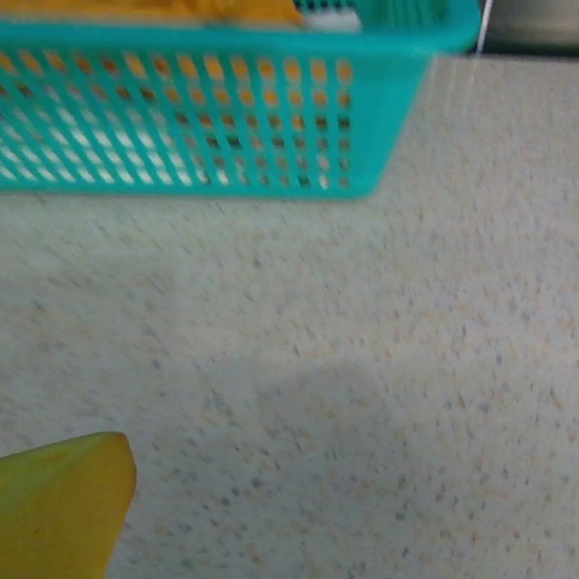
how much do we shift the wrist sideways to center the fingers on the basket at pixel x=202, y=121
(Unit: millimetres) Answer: 75 mm left
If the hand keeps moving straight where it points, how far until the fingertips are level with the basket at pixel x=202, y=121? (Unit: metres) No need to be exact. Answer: 0.16 m
